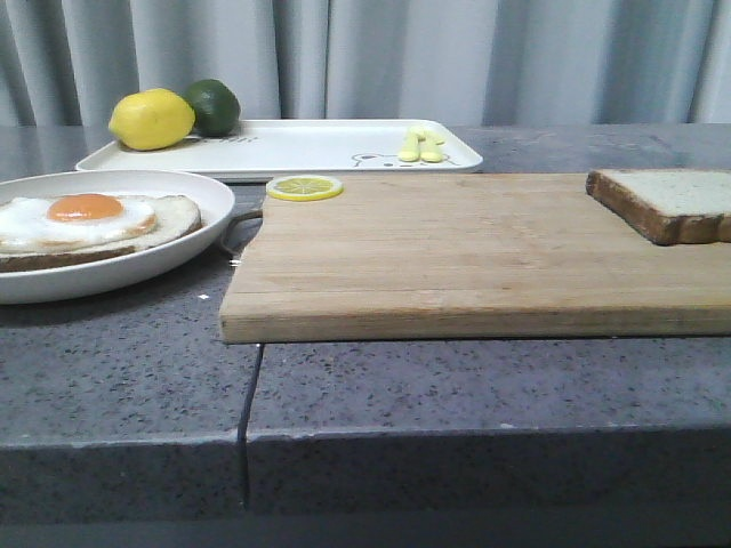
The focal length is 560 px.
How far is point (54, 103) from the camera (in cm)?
78.3
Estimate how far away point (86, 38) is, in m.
0.76
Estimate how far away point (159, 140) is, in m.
0.60
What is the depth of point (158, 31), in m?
0.74
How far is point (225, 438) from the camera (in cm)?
20.4
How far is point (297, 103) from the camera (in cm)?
78.9
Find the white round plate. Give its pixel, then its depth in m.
(101, 275), 0.276 m
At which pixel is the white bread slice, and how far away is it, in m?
(667, 217), 0.321 m
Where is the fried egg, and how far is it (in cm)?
(75, 217), 33.3 cm
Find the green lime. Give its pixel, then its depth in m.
(218, 109), 0.657 m
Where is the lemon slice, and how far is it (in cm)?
(327, 187), 41.4 cm
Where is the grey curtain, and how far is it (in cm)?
(64, 63), 85.3 cm
